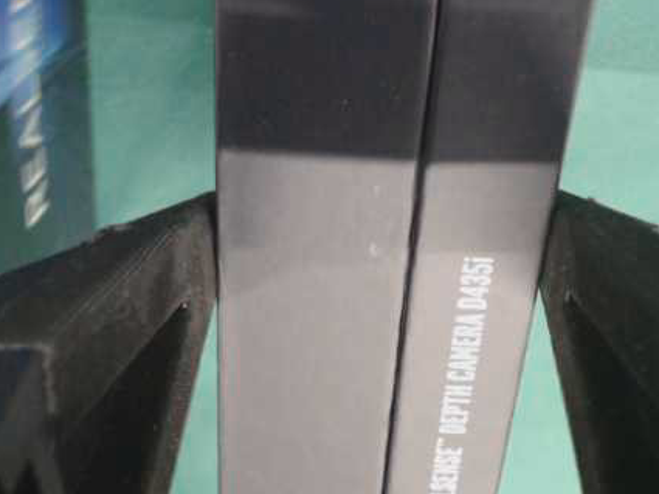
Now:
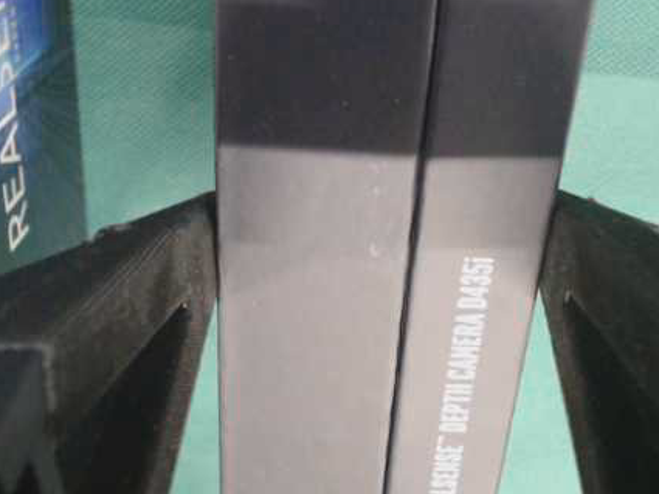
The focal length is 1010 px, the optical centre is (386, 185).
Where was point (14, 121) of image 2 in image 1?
[38, 105]
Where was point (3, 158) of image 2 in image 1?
[27, 139]
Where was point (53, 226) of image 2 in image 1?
[67, 207]
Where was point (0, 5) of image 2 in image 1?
[27, 0]
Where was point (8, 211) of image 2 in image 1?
[28, 189]
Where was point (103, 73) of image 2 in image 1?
[114, 67]
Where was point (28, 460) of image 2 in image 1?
on the gripper
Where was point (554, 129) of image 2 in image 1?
moved
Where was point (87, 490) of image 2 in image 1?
on the gripper
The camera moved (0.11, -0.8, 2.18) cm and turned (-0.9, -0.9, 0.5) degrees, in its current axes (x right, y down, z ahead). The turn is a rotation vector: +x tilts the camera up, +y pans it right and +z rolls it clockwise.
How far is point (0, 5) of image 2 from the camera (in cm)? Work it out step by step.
Match in image 1: (27, 0)
Lens distortion: small
With the camera's turn undone = (27, 0) rotated by (0.9, 0.9, -0.5) degrees = (42, -12)
Parallax in x = 42 - 0 = 42 px
Pixels from centre = 42 - 386 = -344 px
Depth = (focal length * move right - pixels from centre * move ahead) / parallax = (1010 * 0.11 - (-344) * 2.18) / 42 = (111.1 - (-749.92)) / 42 = 861.02 / 42 = 20.5 cm
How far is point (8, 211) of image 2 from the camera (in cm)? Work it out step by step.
Match in image 1: (28, 189)
Lens distortion: small
With the camera's turn undone = (28, 189) rotated by (0.9, 0.9, -0.5) degrees = (46, 176)
Parallax in x = 46 - 8 = 38 px
Pixels from centre = 46 - 386 = -340 px
Depth = (focal length * move right - pixels from centre * move ahead) / parallax = (1010 * 0.11 - (-340) * 2.18) / 38 = (111.1 - (-741.2)) / 38 = 852.3 / 38 = 22.4 cm
